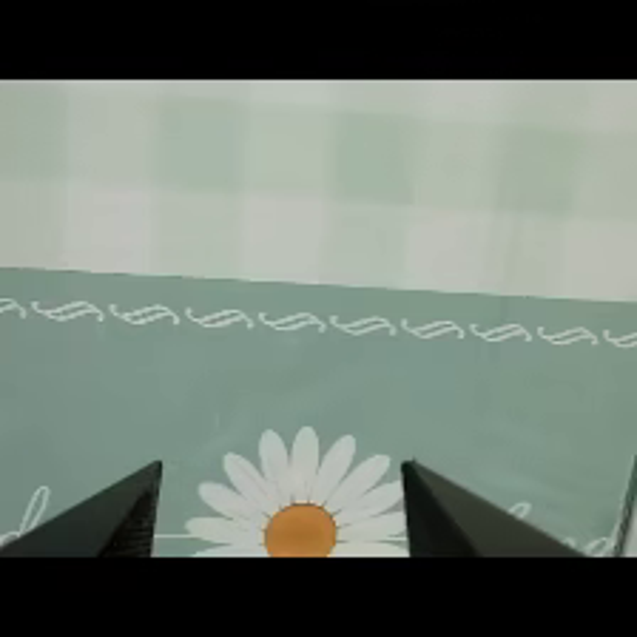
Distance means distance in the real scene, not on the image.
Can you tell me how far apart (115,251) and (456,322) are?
0.176 meters

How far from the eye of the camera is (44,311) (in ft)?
1.030

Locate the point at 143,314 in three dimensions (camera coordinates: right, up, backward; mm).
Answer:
(-65, 20, -320)

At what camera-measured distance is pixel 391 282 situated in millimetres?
330

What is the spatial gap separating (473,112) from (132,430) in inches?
9.08

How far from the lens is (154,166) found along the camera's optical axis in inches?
12.05

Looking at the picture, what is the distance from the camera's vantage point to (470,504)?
0.160 metres

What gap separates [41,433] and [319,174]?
0.189 meters

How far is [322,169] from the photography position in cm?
31.5

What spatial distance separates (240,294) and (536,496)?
19.9 cm

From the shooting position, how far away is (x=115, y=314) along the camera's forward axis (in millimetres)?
318

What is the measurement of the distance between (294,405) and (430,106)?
161mm

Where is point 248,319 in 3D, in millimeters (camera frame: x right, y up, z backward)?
(-14, 17, -326)

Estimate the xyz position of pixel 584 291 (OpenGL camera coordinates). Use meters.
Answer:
(0.161, 0.033, -0.343)

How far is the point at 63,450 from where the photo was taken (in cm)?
33.1

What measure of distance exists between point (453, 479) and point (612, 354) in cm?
10.9

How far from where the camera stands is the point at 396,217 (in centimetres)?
32.4

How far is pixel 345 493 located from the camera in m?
0.351
